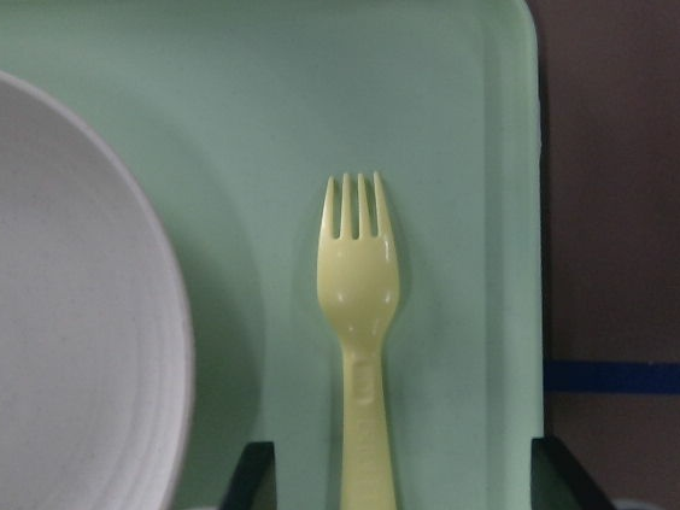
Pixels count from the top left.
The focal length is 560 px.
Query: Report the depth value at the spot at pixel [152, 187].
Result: 19cm.
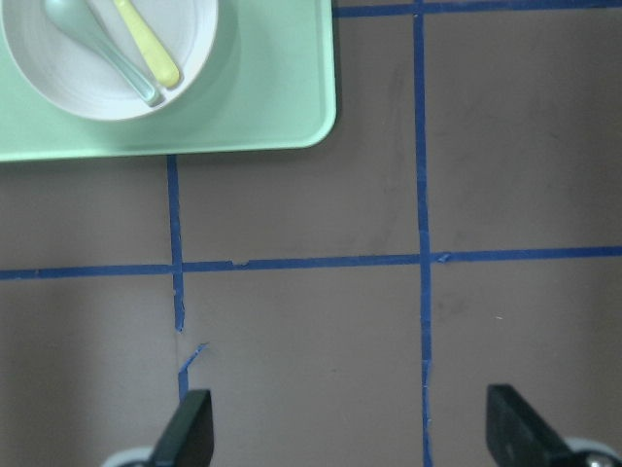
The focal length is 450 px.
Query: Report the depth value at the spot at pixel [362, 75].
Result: 43cm.
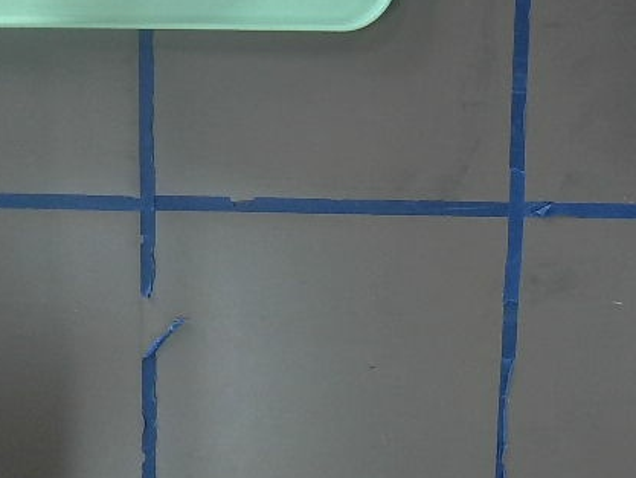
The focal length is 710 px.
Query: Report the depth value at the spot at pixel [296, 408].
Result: 48cm.
